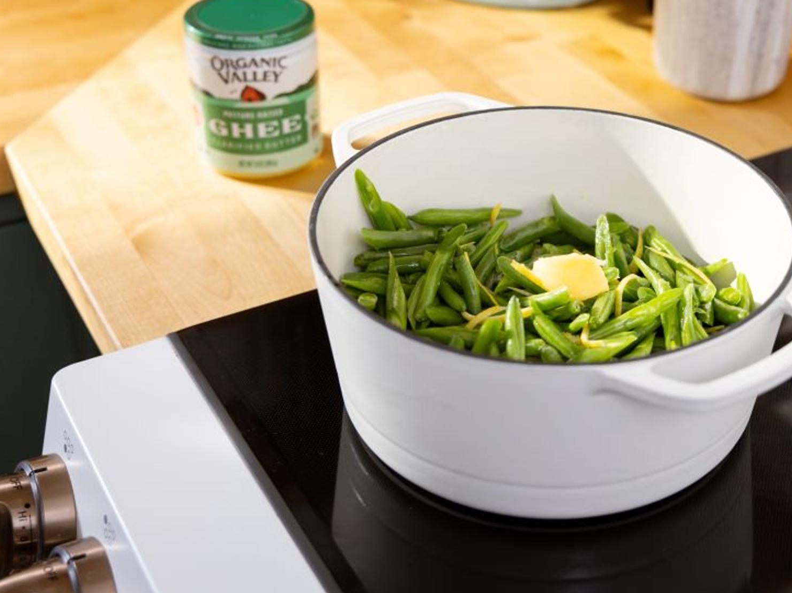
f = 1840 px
<question>Is the butter pat at x=573, y=275 at a shallower depth than the ghee container at x=255, y=83?</question>
<answer>Yes.</answer>
<question>Given 500 millimetres, is point x=125, y=386 nearer the camera than that?</question>
<answer>No.</answer>
<question>How far do you reckon point x=279, y=44 is from the butter pat at x=573, y=275? Reply in plain English.</question>
<answer>283 millimetres or so.</answer>
<question>Which sits further from the lens, the white enameled pot at x=559, y=404 or point x=672, y=208? Reply in plain English.</question>
<answer>Point x=672, y=208, I'd say.</answer>
<question>How far is the green bean at x=460, y=215 from me, looking through this camera? Reply in plain English.</question>
<answer>Estimated at 975 millimetres.</answer>
<question>Is point x=725, y=477 nearer than 2000 millimetres to the camera or not?</question>
<answer>Yes.</answer>
<question>Distance of point x=279, y=44 from camera < 2000 millimetres?</question>
<answer>Yes.</answer>
<question>Please determine how far apart the ghee container at x=255, y=83 and point x=672, y=208 are. Reply in plain English.</question>
<answer>About 282 millimetres, straight-line.</answer>
